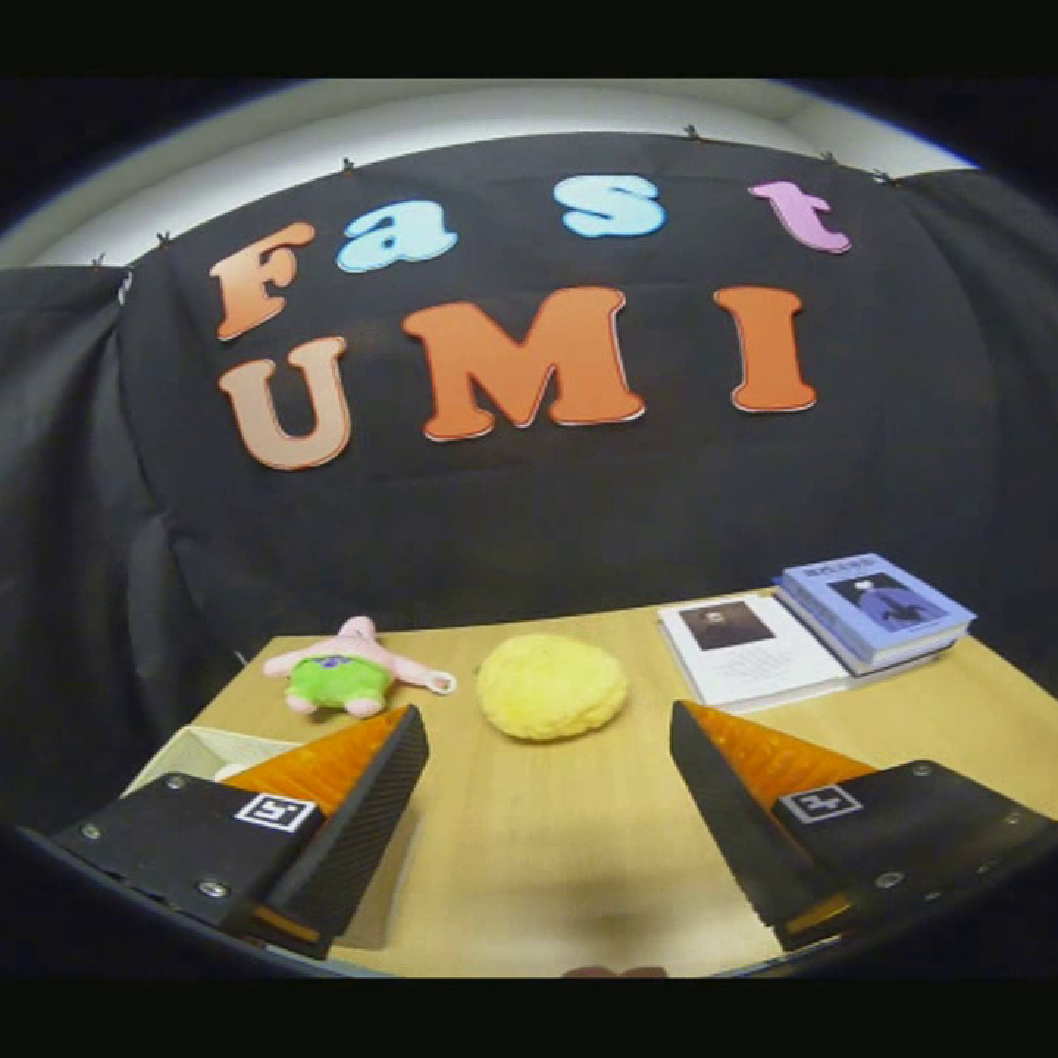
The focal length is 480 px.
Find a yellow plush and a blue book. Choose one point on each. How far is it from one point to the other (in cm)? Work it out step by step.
Yellow plush: pixel (554, 685), depth ≈ 44.5 cm
Blue book: pixel (888, 614), depth ≈ 48.0 cm
Offset in the image plane ≈ 41.8 cm
Depth offset = 48.0 − 44.5 = 3.5 cm
Total distance = √(offset in the image plane² + depth offset²) = √(41.8² + 3.5²) = 41.9 cm
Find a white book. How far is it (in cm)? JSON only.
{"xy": [757, 663], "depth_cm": 53.4}
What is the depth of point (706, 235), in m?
0.557
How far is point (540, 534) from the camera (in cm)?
79.3
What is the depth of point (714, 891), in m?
0.260
